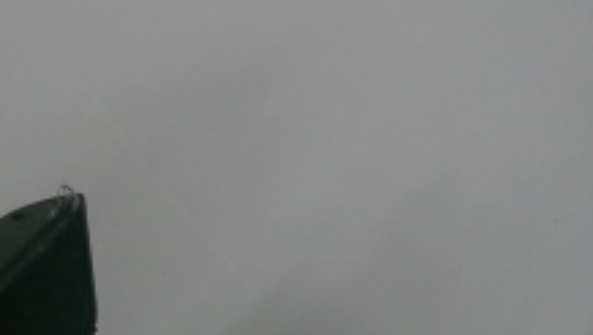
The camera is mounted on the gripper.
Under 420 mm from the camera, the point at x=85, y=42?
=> Yes
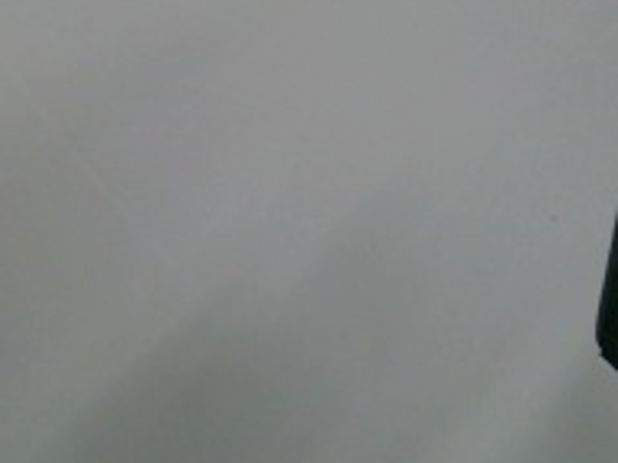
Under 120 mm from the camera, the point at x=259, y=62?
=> No
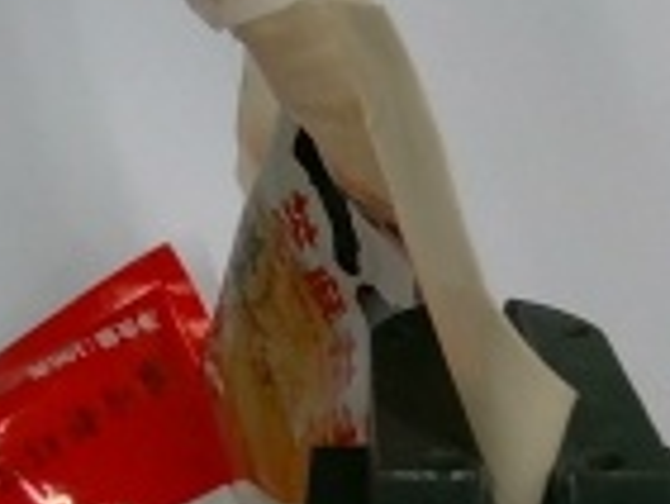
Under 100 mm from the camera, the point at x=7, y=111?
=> No
